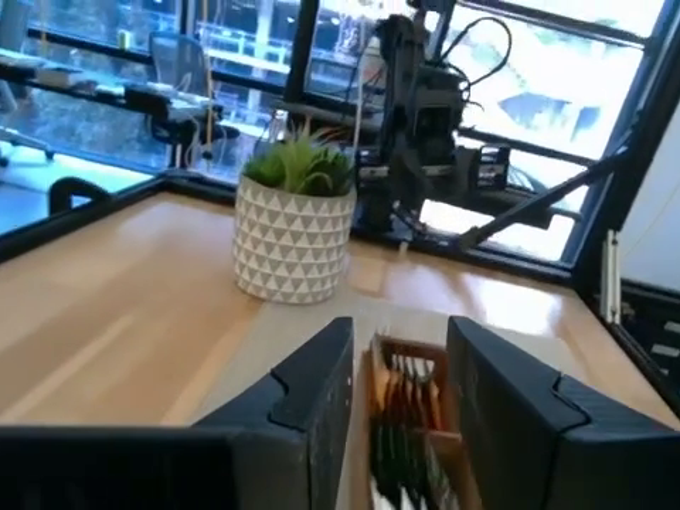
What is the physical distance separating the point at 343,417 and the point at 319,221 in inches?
15.77

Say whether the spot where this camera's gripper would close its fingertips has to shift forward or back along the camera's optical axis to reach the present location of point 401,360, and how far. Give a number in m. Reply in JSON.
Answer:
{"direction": "forward", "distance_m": 0.247}

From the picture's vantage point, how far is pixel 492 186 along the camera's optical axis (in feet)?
1.82

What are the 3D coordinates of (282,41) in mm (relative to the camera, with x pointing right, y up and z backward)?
(-406, 1519, -3294)

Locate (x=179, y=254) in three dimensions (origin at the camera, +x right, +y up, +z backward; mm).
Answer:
(-198, 1, -577)

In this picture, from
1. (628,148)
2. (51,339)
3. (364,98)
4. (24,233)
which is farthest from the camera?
(364,98)

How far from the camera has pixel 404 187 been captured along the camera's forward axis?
1.710 feet

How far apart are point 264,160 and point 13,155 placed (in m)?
4.02

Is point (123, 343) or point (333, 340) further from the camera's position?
point (123, 343)

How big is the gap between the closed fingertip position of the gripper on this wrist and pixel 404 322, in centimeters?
43.3

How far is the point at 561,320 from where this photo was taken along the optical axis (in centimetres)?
62.9

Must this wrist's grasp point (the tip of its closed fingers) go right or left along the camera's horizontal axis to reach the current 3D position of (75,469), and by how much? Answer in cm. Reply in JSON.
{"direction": "left", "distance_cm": 3.5}

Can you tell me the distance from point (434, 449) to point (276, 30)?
11.454ft

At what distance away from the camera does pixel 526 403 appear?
66 mm

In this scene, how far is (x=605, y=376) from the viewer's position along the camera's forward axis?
19.95 inches

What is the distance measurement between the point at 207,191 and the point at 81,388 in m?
0.50

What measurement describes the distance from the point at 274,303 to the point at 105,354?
0.18m

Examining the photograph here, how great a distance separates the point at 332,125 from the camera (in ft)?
3.64

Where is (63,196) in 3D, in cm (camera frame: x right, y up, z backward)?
(-37.5, 8.0, -63.5)

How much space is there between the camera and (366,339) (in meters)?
0.48

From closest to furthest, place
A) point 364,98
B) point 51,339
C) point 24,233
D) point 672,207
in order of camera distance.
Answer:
1. point 51,339
2. point 24,233
3. point 364,98
4. point 672,207

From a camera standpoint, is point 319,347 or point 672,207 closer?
point 319,347

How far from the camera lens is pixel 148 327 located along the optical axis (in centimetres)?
42.4

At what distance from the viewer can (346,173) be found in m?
0.51

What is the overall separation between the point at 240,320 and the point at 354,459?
0.20m

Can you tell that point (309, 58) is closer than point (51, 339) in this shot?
No

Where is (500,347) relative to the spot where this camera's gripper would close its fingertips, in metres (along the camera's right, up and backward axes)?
(0.015, 0.002, 0.023)
